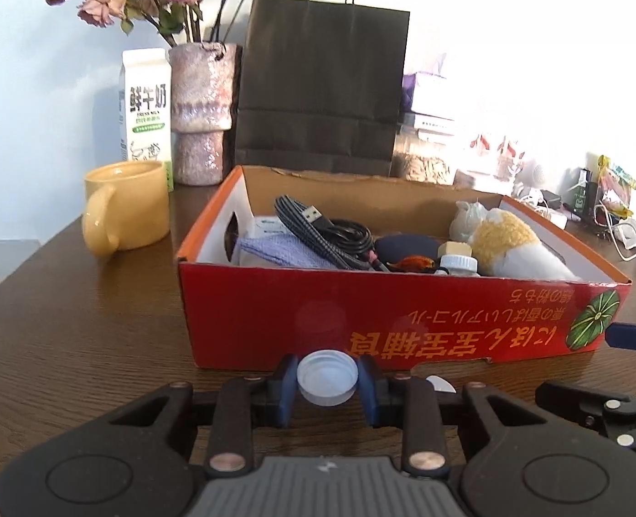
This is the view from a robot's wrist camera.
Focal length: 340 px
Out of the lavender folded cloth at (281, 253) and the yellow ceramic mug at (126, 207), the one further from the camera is the yellow ceramic mug.
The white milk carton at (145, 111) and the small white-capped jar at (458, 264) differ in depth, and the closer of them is the small white-capped jar.
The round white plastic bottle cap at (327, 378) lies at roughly 4.7 inches from the camera.
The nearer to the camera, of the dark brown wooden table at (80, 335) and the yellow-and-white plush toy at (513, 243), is the dark brown wooden table.
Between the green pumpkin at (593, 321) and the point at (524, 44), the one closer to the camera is the green pumpkin at (593, 321).
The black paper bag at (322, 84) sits 19.0 inches from the camera.
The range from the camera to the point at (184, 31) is 17.2 inches.
